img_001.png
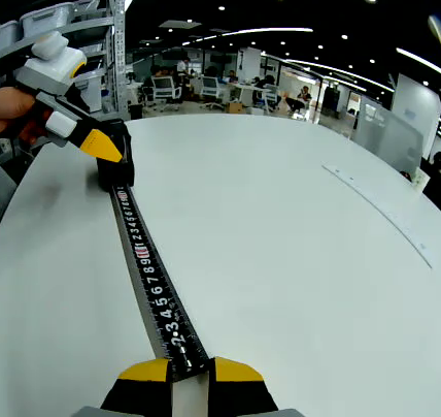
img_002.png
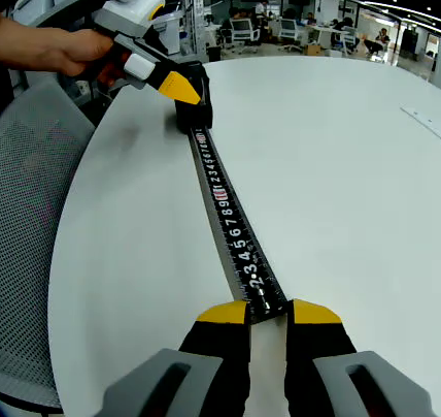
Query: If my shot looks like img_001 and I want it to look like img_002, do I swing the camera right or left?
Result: Left
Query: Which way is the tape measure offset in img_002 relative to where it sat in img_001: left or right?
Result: Right
